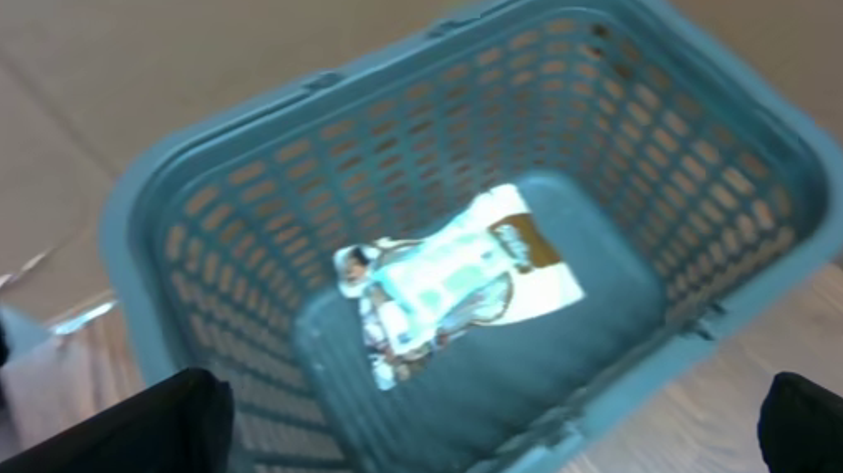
- Say how far the tool tip is from the snack packet near (456, 285). Report lengths in meters. Just the number.
= 0.421
- How far left or right of the fingertips is the basket near (746, 161) (meters)?
= right 0.203
- Determine the axial distance between the fingertips and the basket near (746, 161). Report lengths in meters. Just the number.
= 0.316
